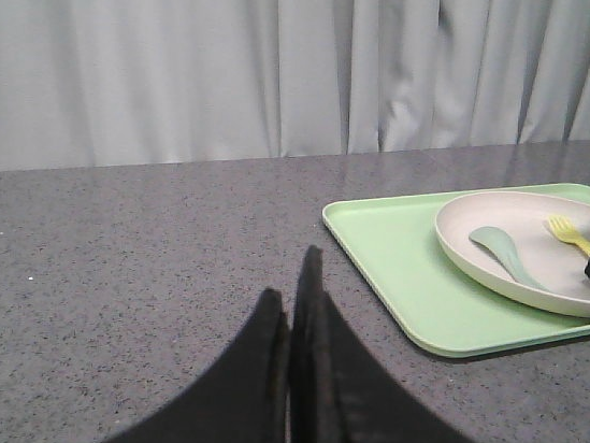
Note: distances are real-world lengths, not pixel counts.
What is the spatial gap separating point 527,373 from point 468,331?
0.171ft

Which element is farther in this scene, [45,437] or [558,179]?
[558,179]

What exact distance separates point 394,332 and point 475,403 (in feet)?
0.277

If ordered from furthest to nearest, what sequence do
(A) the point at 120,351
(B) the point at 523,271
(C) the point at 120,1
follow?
(C) the point at 120,1
(B) the point at 523,271
(A) the point at 120,351

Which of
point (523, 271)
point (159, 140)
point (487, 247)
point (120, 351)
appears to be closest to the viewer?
point (120, 351)

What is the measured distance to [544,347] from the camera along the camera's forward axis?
409mm

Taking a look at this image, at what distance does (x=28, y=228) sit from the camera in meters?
0.557

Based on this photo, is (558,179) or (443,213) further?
(558,179)

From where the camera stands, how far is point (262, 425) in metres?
0.067

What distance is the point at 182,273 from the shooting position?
1.600 ft

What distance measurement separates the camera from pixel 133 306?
1.441 ft

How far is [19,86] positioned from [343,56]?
16.90 inches

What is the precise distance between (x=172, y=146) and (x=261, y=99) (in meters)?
0.144

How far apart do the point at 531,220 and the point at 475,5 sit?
366mm

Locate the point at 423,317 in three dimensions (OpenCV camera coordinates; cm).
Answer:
(10.5, 7.9, 43.3)

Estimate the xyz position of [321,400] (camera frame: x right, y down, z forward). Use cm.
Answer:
(0.4, 2.7, 8.0)

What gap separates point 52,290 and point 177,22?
38.8 cm

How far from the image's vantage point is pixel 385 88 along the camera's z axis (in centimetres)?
81.0

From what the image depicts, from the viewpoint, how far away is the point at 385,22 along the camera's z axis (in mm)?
762

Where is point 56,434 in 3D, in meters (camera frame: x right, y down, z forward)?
(-0.142, 0.127, 0.322)

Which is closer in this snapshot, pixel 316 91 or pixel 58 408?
pixel 58 408

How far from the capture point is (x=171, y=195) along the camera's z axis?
0.649m

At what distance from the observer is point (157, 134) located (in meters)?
0.736
